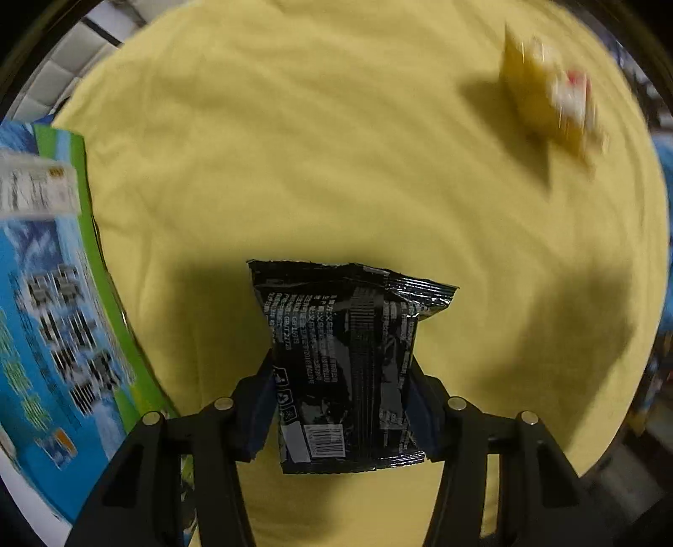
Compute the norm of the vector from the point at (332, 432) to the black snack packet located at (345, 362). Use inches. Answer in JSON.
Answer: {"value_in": 1.2}
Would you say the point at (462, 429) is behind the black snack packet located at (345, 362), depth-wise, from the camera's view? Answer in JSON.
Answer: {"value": false}
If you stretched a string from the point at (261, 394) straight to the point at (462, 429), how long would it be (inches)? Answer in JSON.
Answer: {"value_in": 2.5}
